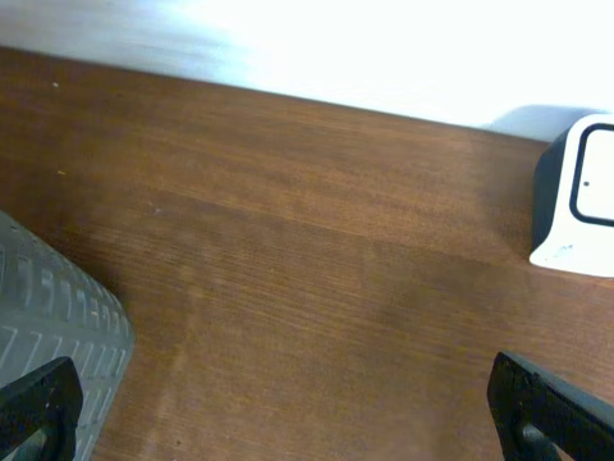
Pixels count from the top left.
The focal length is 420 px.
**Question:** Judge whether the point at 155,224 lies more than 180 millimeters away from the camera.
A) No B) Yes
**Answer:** B)

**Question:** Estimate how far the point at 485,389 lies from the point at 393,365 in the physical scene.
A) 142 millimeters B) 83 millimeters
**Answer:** B)

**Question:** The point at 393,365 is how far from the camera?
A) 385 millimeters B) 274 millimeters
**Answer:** A)

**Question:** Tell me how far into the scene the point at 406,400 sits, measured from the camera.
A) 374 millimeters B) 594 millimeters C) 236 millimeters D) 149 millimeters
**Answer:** A)

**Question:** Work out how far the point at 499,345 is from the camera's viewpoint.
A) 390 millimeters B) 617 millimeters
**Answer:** A)

